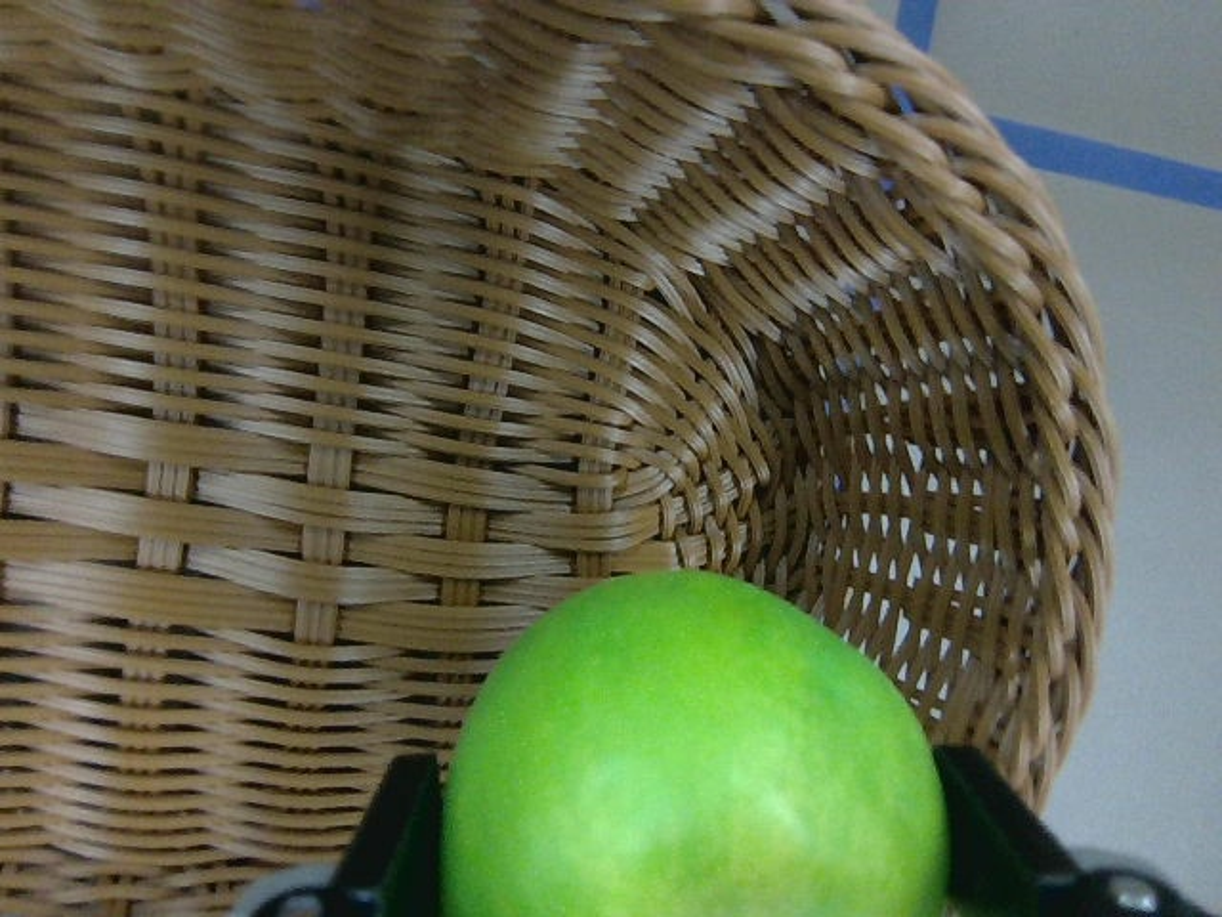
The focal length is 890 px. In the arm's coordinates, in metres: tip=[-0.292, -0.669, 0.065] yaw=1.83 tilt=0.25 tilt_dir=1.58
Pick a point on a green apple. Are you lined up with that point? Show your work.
Green apple: pixel (680, 749)
Where the gripper would land: (680, 778)
Error right in the picture ≈ -0.007 m
Error up in the picture ≈ 0.019 m
Picture right, in the arm's axes = (cos(yaw), sin(yaw)) = (cos(1.83), sin(1.83)) = (-0.256, 0.967)
Picture up, in the arm's axes = (-sin(yaw), cos(yaw)) = (-0.967, -0.256)
Move = error right × picture right + error up × picture up = -0.007 × (-0.256, 0.967) + 0.019 × (-0.967, -0.256) = (-0.017, -0.012) m
Goal = tip + move = (-0.292, -0.669) + (-0.017, -0.012) = (-0.309, -0.681) m
Length of the move = √((-0.017)² + (-0.012)²) = 0.021 m
Lined up (within 0.02 m)? 0.021 ≥ 0.02, so no
